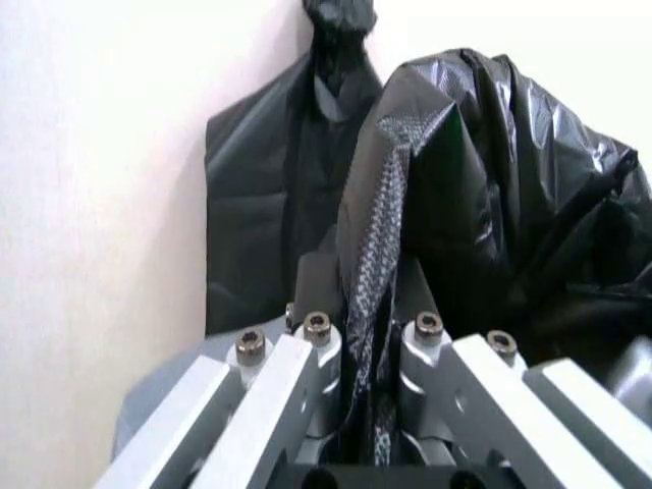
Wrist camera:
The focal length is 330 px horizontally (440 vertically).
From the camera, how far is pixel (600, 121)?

Pixel (600, 121) sits about 584 mm away.

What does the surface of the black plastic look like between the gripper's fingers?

It is creased and shiny, with a fine, bumpy, net-like texture.

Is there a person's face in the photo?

No, there isn't.

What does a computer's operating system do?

It manages the computer's hardware and lets other programs run on it.

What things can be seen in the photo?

Black plastic bag material, metal gripper parts, bolts, a pale background

